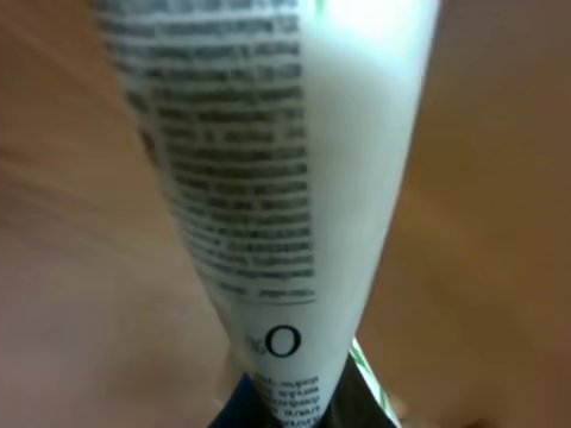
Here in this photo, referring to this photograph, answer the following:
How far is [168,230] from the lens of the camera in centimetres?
37.5

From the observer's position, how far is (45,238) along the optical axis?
0.342m

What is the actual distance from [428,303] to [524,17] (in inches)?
11.74

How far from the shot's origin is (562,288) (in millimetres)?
502

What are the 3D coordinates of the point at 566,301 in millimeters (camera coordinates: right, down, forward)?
(378, 117, 497)

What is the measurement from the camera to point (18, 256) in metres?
0.333

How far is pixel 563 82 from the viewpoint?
12.97 inches

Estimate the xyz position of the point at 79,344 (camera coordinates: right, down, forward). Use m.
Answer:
(-0.172, 0.109, 0.328)

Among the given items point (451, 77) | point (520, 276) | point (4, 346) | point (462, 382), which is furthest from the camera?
point (520, 276)

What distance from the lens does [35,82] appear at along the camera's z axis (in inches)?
14.79

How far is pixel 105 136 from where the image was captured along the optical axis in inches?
15.02

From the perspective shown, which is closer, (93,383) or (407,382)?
(93,383)

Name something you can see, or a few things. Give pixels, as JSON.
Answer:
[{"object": "packet", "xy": [271, 155]}]

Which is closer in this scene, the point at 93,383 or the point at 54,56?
the point at 93,383

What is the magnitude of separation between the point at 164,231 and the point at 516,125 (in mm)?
372

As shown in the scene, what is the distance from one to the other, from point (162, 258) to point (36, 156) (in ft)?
0.479

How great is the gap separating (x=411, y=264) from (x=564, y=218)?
0.200 meters

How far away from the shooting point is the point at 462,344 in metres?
0.434
